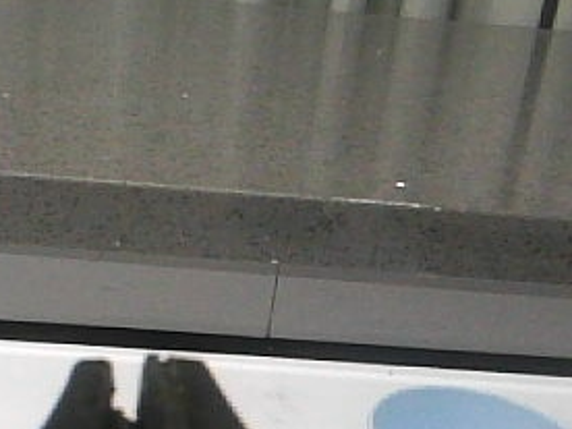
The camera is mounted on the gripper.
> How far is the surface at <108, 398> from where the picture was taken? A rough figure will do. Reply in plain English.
It's roughly 11 cm from the lens.
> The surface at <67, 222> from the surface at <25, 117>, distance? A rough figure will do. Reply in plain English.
11 cm or so.
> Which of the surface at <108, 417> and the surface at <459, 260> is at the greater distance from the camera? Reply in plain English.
The surface at <459, 260>.
